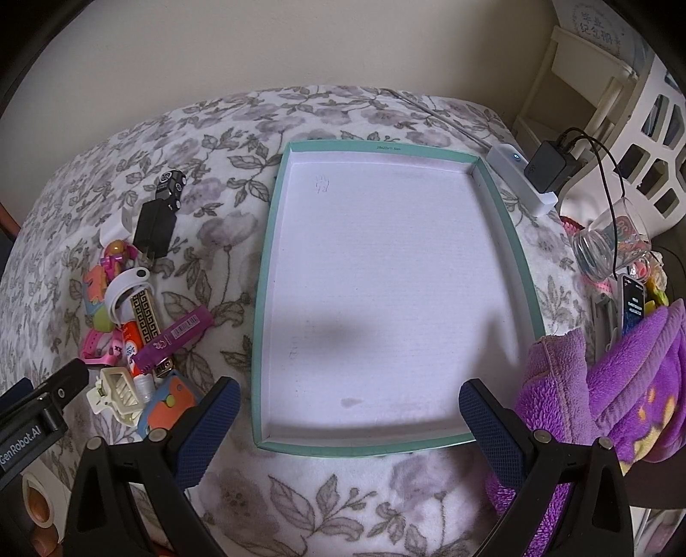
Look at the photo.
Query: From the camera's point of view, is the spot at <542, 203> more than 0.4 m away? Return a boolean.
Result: false
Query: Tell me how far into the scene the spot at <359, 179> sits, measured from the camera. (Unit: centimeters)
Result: That's 26.7 cm.
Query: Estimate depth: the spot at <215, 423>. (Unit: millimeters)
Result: Close to 82 mm.
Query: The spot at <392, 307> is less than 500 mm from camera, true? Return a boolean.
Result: true
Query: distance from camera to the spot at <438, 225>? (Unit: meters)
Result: Looks like 0.249 m.
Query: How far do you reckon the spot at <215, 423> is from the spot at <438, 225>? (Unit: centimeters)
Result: About 25.2 cm apart.
